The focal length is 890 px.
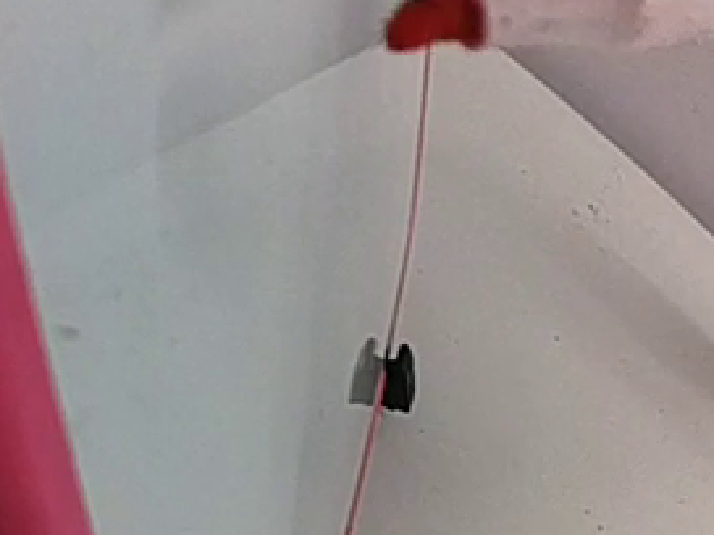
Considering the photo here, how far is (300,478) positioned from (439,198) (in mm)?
240

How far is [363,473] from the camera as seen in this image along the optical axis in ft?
1.189

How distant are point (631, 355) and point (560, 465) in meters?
0.130

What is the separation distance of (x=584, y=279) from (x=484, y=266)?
3.45 inches

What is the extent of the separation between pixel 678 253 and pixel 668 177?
0.385 feet

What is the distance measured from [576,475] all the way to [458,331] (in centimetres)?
9.5

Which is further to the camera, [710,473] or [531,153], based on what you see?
[531,153]

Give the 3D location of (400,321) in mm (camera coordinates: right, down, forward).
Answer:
(21, 26, 439)

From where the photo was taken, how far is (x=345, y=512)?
34.3 centimetres

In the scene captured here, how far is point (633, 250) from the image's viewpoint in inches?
24.77

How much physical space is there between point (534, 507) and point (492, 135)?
30.7cm

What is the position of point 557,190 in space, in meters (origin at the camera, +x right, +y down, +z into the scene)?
(0.144, -0.055, 0.628)

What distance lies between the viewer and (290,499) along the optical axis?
333mm

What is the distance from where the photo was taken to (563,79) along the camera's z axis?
77.3 centimetres

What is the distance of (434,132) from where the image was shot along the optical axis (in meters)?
0.588

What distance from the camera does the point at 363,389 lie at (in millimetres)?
393

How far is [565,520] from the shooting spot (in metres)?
0.407

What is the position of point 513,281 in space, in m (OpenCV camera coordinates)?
(0.091, 0.008, 0.515)

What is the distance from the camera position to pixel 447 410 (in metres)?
0.414
